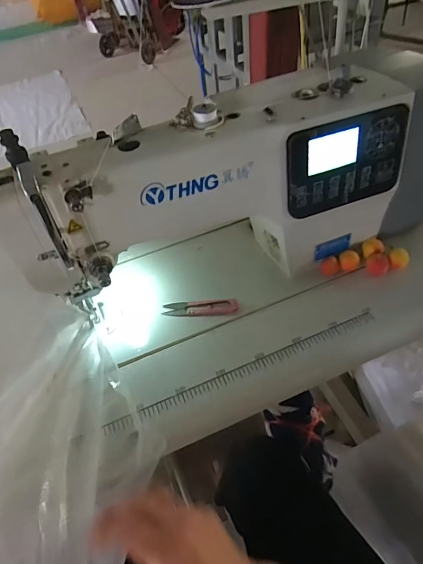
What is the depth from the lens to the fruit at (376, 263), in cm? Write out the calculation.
Opposite edges: (365, 265), (389, 265)
True span across the line of sight ≈ 3.4 cm
Apparent span = 389 - 365 = 24 px
Focal length ≈ 400 px
Distance from the camera = focal length * true span / apparent span = 400 * 3.4 / 24 = 56.7 cm
